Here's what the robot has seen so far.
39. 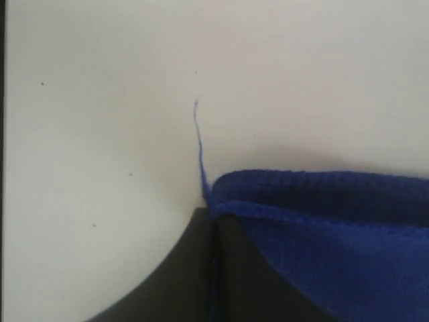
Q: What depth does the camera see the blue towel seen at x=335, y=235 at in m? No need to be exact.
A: 0.13
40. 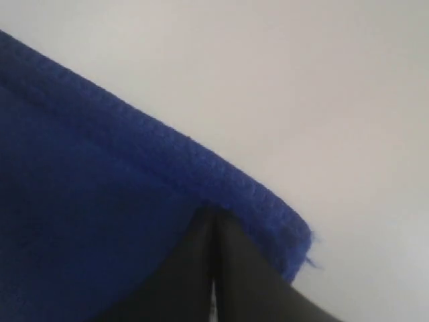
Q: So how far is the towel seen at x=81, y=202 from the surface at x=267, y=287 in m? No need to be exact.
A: 0.08
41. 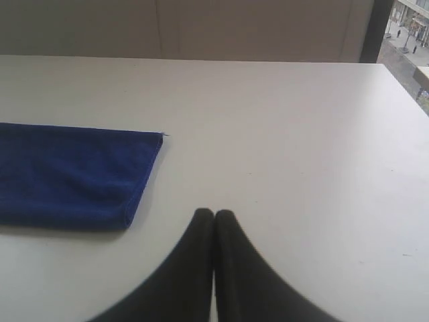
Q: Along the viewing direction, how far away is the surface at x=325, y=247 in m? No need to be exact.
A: 0.31
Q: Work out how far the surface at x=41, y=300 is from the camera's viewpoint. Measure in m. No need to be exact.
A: 0.27
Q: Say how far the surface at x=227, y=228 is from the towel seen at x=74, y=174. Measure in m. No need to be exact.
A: 0.33
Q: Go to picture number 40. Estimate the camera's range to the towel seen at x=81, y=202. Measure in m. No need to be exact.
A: 0.12
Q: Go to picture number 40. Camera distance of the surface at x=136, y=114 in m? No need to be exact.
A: 0.13
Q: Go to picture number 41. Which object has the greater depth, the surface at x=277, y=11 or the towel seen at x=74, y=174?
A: surface at x=277, y=11
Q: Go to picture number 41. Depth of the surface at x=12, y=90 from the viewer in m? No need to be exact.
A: 0.60
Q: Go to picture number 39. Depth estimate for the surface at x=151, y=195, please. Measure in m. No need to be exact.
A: 0.14
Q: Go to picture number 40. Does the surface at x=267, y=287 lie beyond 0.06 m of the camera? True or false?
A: True.
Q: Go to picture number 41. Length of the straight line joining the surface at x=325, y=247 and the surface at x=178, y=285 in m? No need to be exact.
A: 0.27
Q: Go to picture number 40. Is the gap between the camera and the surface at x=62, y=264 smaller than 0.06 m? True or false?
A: False.
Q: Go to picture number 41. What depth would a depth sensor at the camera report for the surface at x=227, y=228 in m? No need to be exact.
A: 0.10
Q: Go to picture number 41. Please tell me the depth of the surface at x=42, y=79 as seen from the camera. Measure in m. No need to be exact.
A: 0.64
